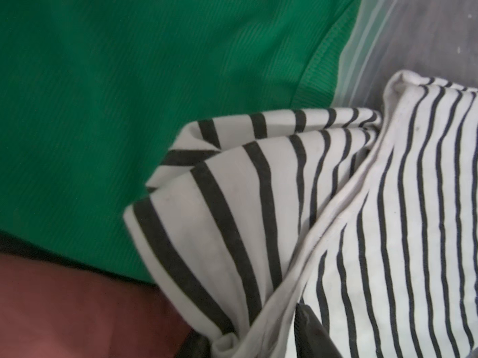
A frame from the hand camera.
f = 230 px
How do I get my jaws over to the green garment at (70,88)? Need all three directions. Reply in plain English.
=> About 7.1 cm left, 8.4 cm up and 3.3 cm forward.
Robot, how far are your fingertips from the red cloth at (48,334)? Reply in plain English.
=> Estimated at 7.8 cm.
